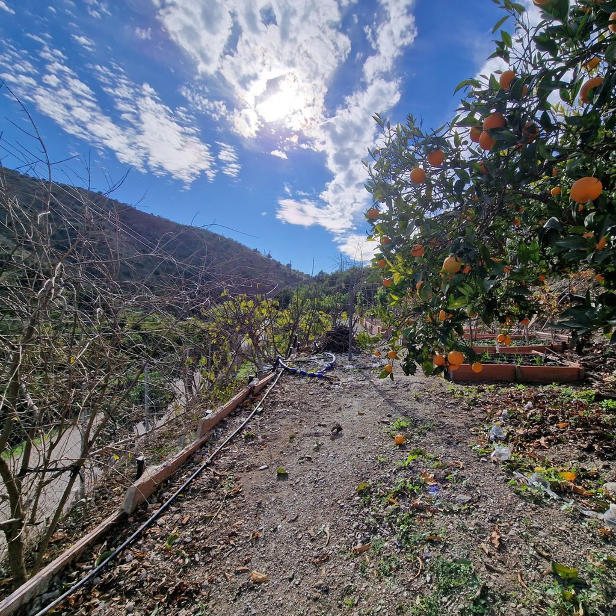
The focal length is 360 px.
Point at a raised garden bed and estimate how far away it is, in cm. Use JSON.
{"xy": [522, 369], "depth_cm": 476.9}
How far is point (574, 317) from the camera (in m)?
1.896
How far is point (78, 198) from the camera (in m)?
2.756
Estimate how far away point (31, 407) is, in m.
2.645
